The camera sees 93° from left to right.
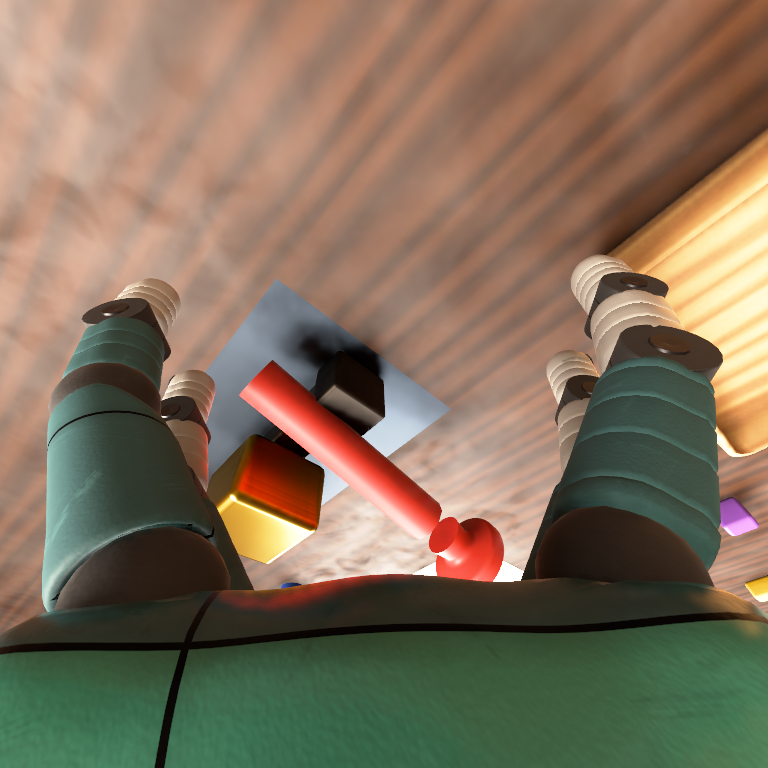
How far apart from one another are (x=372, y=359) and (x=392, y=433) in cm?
5.7

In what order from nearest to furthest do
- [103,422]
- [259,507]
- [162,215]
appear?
[103,422] → [162,215] → [259,507]

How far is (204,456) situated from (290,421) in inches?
2.03

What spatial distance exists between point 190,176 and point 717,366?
0.171 m

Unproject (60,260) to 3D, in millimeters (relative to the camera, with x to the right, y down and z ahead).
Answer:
(-139, -53, 156)

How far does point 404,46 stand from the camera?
118mm

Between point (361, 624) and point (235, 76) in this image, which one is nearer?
point (361, 624)

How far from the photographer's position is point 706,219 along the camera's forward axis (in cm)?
13.1

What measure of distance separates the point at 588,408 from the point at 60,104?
18.8 centimetres

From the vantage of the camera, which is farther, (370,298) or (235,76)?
(370,298)

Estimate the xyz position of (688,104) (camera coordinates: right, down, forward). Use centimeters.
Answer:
(10.8, -9.9, 13.0)

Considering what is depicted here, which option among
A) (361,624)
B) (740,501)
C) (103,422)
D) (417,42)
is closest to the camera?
(361,624)

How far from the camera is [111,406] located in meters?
0.065

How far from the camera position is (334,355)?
18.7cm

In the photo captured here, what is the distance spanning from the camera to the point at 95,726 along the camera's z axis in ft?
0.088

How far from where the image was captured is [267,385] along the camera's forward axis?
0.522 ft

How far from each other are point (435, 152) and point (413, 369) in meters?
0.100

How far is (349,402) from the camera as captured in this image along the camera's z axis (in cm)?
17.1

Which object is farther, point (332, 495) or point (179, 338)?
point (332, 495)

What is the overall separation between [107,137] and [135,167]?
0.036ft

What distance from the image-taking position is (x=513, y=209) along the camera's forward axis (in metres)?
0.149

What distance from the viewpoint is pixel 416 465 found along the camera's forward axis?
247 mm

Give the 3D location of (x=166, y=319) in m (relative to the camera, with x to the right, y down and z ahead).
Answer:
(-0.067, -0.020, 0.112)
